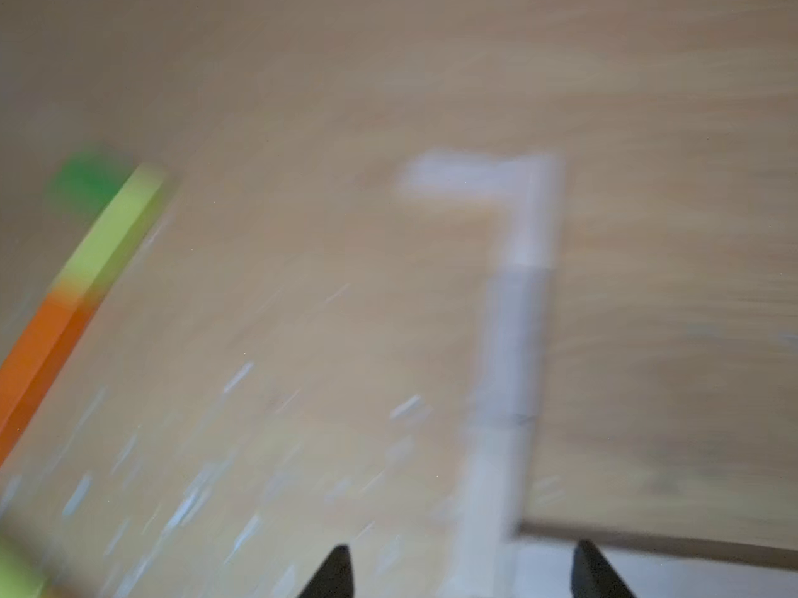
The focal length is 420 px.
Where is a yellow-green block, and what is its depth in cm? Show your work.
Position in the image: (99, 259)
Edges: (71, 299), (159, 173)
Size in pixels = √((159 - 71)² + (299 - 173)²) = 154 px
Real size ≈ 11.7 cm
Depth = focal length · real size / size in pixels = 420 · 11.7 / 154 = 31.9 cm
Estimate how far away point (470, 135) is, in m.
0.342
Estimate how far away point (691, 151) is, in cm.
32.1
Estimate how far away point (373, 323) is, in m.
0.295
